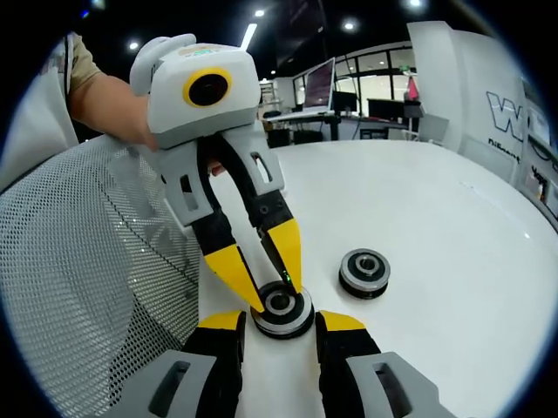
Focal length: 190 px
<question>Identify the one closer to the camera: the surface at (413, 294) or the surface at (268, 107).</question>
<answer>Looks like the surface at (413, 294).</answer>
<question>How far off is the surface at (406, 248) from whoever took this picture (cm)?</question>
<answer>Approximately 16.2 centimeters.</answer>
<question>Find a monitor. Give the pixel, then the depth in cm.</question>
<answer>(318, 84), 63.1 centimeters</answer>
